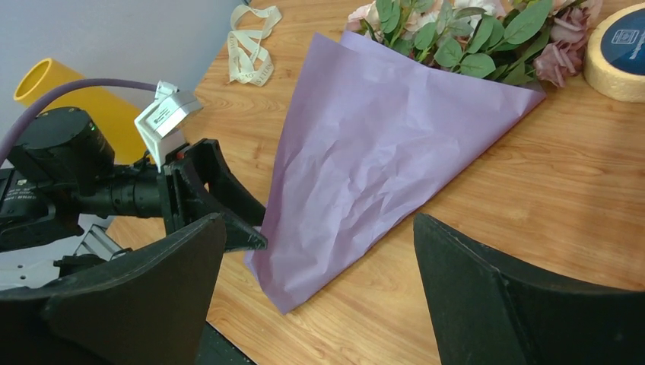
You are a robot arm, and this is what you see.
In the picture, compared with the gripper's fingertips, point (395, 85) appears higher.
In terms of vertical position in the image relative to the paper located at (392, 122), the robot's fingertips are further down.
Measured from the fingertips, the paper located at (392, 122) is 28 cm away.
